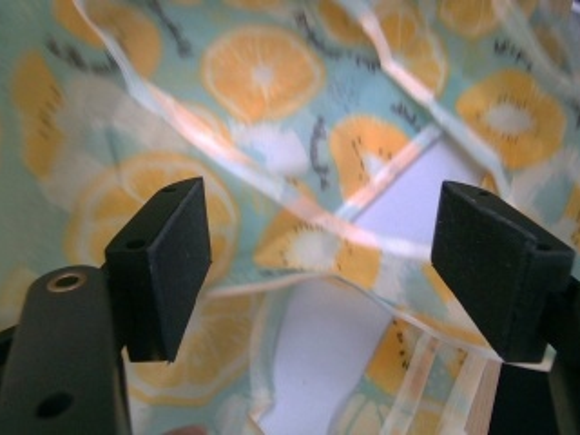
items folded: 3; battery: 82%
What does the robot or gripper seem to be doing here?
It seems to be reaching for the fruit-print material, perhaps to pick it up.
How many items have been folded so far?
3 items
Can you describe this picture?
Two black gripper fingers are held open over thin, crinkled material printed with orange and kiwi slices on a pale blue-green background, with a plain pale surface showing in the gaps.
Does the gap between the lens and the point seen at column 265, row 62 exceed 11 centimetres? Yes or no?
Yes
